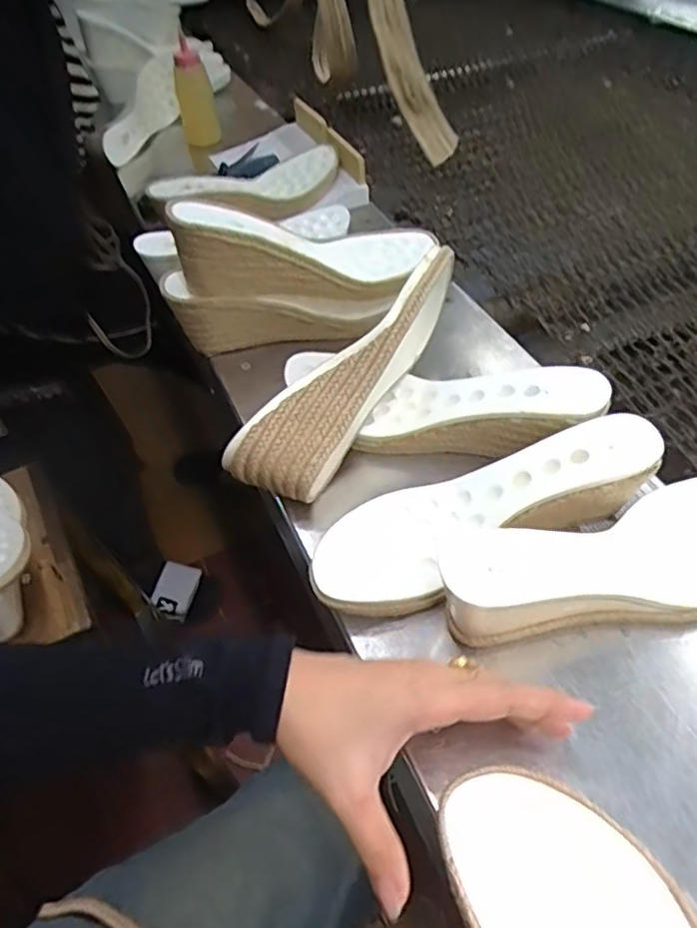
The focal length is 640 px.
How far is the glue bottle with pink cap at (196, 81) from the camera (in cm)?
88.7
